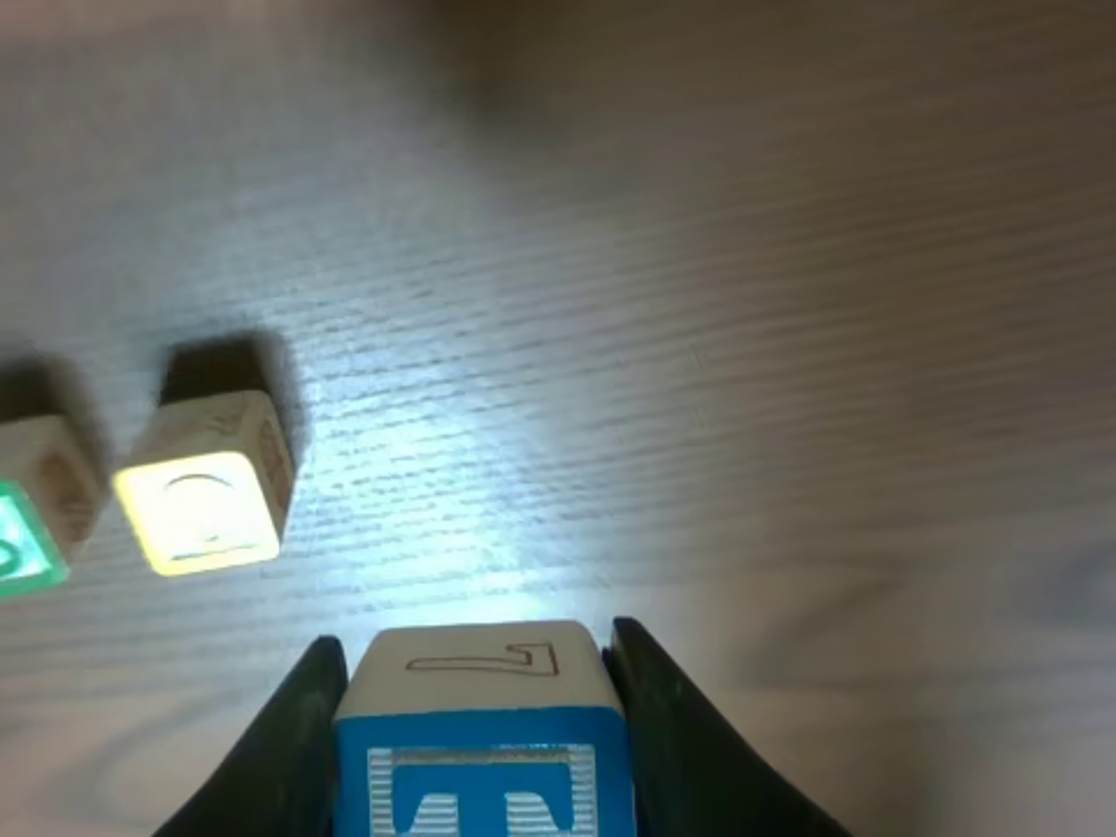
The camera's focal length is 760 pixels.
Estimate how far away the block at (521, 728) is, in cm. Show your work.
Real span ~ 2.8 cm
Edges: (335, 728), (626, 728)
Span in pixels = 626 - 335 = 291 px
Distance = focal length * real span / span in pixels = 760 * 2.8 / 291 = 7.3 cm
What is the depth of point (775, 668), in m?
0.244
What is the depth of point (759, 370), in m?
0.193
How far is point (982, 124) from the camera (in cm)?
16.7
